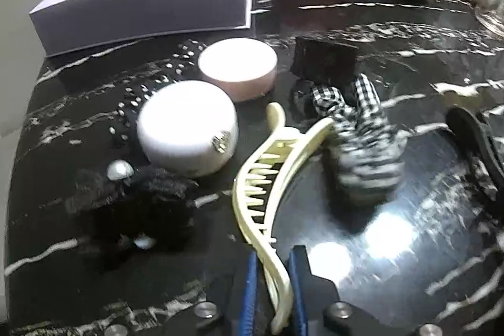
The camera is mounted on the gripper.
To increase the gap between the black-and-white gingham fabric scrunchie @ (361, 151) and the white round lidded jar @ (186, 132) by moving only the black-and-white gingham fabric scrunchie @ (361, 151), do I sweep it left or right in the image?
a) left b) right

b

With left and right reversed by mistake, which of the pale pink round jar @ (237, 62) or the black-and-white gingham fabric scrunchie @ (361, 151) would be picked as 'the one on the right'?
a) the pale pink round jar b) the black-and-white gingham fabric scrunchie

a

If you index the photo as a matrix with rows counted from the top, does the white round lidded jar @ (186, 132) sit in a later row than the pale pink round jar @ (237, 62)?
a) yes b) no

a

